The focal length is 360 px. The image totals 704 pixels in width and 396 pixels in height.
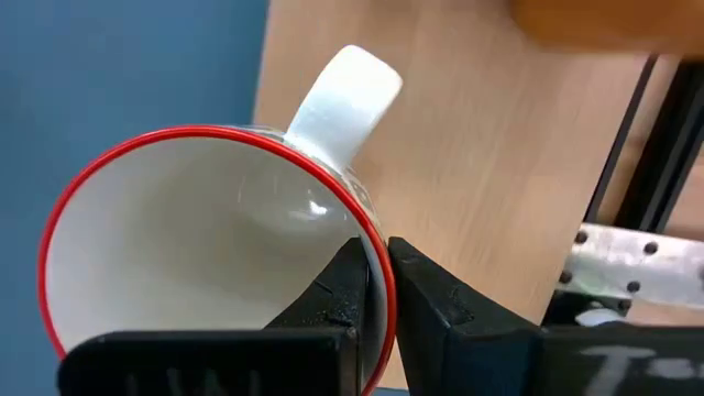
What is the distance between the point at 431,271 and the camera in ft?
0.264

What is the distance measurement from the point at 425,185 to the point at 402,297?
130 mm

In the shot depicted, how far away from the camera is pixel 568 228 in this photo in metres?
0.222

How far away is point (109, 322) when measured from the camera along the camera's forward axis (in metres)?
0.098

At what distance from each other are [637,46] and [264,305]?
0.527 feet

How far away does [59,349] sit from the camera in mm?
92

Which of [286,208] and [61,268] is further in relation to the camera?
[286,208]

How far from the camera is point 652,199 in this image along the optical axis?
0.799ft

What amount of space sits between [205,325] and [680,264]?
318 mm

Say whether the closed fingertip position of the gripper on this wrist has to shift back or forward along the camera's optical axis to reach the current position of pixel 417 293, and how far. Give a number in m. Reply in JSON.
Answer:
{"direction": "back", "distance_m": 0.037}

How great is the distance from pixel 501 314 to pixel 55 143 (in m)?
0.272

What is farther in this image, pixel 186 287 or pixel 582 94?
pixel 582 94

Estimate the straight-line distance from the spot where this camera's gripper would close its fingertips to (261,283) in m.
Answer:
0.044

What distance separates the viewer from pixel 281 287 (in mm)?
121

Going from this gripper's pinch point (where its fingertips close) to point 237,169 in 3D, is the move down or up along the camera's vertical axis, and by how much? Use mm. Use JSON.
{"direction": "up", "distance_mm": 27}

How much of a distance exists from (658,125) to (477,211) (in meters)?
0.152

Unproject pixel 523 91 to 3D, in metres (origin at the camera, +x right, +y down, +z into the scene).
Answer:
(0.094, -0.058, 0.195)

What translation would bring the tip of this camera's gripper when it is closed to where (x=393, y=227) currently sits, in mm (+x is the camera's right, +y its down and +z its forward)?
(14, -1, 103)

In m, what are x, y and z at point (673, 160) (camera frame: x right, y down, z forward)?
(0.220, -0.026, 0.241)

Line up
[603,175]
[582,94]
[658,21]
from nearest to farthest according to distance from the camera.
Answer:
[658,21]
[582,94]
[603,175]

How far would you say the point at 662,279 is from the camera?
10.09 inches

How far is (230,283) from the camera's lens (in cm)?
11.8

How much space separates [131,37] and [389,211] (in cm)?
18.4

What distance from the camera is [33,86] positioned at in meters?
0.212

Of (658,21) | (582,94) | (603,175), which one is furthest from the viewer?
(603,175)

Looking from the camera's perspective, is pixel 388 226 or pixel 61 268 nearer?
pixel 61 268

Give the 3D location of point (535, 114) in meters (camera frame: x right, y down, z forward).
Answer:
(0.103, -0.046, 0.199)
